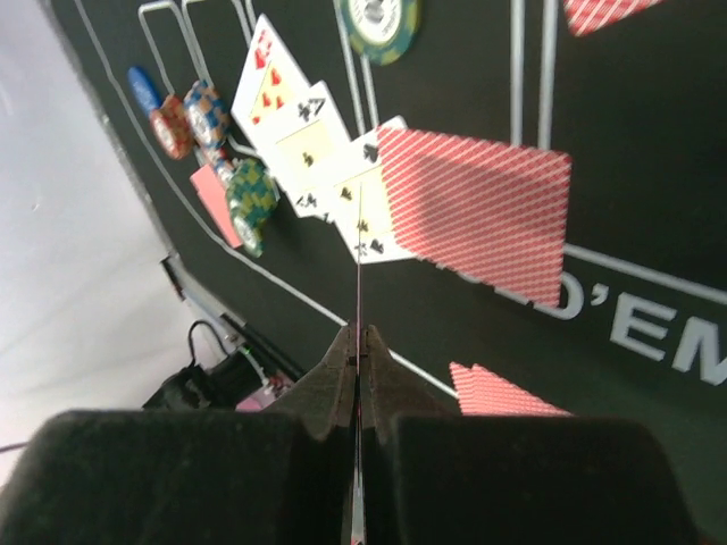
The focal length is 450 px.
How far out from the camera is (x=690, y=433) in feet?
0.509

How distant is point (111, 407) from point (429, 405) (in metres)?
0.929

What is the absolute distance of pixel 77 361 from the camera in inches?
29.91

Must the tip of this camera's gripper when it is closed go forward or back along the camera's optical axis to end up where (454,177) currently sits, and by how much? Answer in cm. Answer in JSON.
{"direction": "forward", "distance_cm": 2.6}

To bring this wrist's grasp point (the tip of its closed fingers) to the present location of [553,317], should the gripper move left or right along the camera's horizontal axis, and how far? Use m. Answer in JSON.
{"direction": "right", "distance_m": 0.076}

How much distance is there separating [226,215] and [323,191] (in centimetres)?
17.7

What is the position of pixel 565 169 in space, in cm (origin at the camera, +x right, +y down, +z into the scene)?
(6.3, -3.4, 13.9)

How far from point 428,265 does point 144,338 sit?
76.5 centimetres

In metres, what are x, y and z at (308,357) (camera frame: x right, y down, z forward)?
(-0.056, 0.081, 0.451)

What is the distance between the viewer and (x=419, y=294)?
238mm

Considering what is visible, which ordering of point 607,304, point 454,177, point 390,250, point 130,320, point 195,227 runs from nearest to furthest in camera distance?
point 607,304, point 454,177, point 390,250, point 195,227, point 130,320

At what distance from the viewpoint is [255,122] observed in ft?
0.898

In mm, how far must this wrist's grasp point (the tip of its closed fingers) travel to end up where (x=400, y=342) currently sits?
138

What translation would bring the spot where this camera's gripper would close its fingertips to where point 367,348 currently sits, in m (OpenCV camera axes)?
(0.002, -0.001, -0.029)

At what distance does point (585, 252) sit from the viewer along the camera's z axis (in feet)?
0.489

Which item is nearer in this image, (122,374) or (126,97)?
(126,97)

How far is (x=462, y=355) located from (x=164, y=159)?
1.264 feet

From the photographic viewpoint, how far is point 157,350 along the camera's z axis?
855 millimetres

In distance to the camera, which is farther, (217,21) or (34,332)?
(34,332)

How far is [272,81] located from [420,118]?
0.343ft

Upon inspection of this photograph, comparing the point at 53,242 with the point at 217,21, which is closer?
the point at 217,21

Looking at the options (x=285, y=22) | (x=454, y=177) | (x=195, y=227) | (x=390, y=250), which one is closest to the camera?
(x=454, y=177)

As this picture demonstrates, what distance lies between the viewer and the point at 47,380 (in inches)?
29.06

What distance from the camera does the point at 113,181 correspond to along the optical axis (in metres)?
0.686

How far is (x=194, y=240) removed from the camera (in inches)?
21.68

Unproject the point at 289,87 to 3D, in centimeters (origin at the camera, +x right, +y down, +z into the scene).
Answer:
(-3.8, -9.7, 22.8)

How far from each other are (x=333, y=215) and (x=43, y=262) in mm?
617
